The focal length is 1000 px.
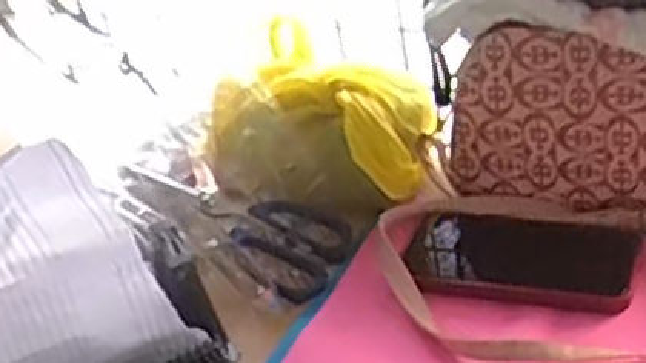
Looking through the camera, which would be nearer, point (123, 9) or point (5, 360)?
point (5, 360)

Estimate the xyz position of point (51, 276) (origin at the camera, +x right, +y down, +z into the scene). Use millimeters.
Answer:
(-160, 57, 613)

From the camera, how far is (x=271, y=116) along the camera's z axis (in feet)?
2.591

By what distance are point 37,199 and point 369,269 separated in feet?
0.776

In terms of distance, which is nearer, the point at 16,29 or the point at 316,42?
the point at 316,42

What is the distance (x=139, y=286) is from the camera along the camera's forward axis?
63.9cm

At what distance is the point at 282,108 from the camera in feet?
2.559

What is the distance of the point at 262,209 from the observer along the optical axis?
0.803 meters

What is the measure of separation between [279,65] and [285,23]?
41mm

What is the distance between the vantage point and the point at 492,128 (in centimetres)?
75.2

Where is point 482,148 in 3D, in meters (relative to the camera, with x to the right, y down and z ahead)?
(0.124, -0.026, 0.768)

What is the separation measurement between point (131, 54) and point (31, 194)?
381 millimetres

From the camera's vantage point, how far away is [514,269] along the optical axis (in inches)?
32.79

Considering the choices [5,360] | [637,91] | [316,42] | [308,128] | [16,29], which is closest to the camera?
[5,360]

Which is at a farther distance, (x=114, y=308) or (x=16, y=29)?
(x=16, y=29)

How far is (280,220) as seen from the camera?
2.622 ft

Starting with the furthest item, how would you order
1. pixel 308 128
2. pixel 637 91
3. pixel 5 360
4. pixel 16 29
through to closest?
pixel 16 29, pixel 308 128, pixel 637 91, pixel 5 360

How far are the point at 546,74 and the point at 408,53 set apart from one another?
179mm

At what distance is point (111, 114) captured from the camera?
101.5 cm

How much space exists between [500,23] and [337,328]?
24.5 centimetres

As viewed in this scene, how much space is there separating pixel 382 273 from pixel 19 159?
0.260 m

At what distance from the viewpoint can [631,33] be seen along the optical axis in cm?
67.1

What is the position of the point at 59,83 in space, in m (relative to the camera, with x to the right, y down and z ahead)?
(-0.252, -0.093, 1.008)
